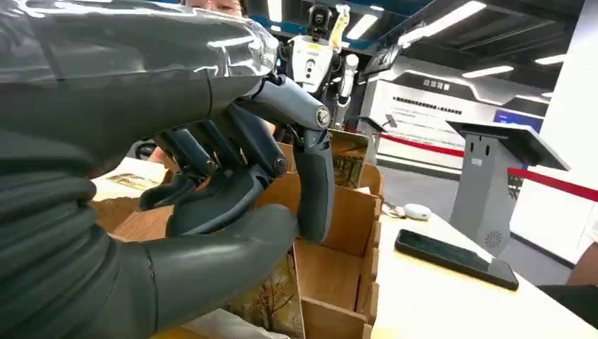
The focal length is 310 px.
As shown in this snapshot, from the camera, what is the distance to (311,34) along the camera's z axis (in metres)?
2.258

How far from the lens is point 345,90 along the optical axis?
7.053 feet

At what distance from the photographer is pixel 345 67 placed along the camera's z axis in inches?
84.71
